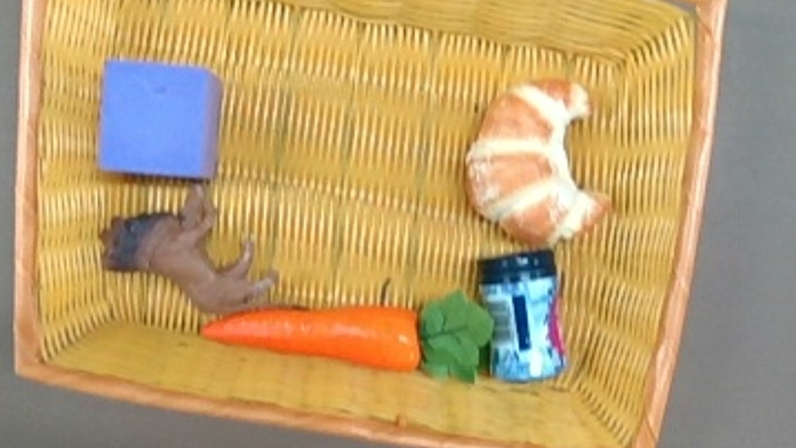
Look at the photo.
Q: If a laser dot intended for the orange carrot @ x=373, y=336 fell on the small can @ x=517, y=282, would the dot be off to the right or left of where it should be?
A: right
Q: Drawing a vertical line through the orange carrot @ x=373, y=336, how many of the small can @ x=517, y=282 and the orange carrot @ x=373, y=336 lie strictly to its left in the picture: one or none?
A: none
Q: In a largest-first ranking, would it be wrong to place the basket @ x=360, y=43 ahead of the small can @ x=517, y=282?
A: no
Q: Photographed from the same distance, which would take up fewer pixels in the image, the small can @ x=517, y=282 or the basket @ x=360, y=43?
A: the small can
